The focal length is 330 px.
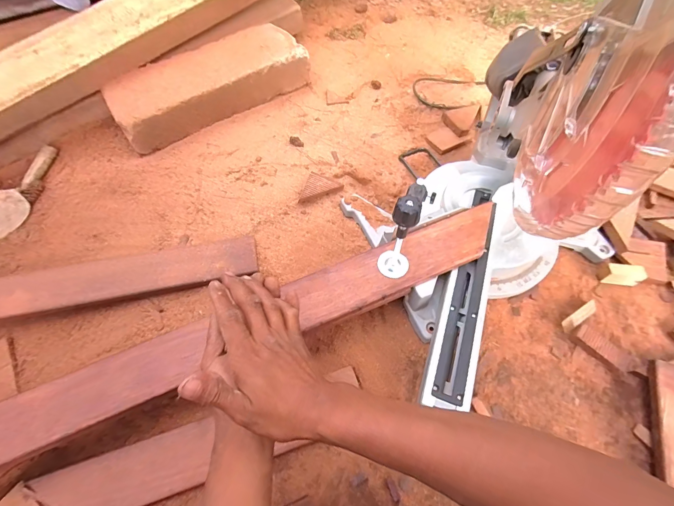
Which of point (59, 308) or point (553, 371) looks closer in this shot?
point (553, 371)

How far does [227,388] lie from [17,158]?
0.97 m

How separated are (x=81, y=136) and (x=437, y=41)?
3.530 ft

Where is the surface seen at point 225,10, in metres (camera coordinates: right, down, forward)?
(-0.285, -0.617, 0.824)

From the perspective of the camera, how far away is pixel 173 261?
2.148 ft

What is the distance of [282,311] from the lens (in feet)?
1.17

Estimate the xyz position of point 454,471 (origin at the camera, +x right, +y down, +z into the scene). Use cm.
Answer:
(8.6, 16.0, 24.3)

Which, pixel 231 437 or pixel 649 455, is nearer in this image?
pixel 231 437

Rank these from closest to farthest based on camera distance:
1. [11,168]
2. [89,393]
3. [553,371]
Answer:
[89,393], [553,371], [11,168]

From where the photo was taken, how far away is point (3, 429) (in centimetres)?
46.5

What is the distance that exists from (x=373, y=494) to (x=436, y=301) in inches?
12.53

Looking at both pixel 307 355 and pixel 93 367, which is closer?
pixel 307 355

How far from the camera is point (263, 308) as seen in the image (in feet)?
1.13

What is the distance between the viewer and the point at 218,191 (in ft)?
2.48

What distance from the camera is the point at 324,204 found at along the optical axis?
73.8 centimetres

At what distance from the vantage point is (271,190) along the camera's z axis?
0.75m

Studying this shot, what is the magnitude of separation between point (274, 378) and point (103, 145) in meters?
0.85

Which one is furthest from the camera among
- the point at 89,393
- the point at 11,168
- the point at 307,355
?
the point at 11,168

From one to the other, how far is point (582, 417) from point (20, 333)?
1.03 m

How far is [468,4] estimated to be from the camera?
3.689ft

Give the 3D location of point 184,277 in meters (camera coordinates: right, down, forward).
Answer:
(-0.304, 0.049, 0.645)

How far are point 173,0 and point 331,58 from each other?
43.4cm

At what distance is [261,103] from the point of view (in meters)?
0.88
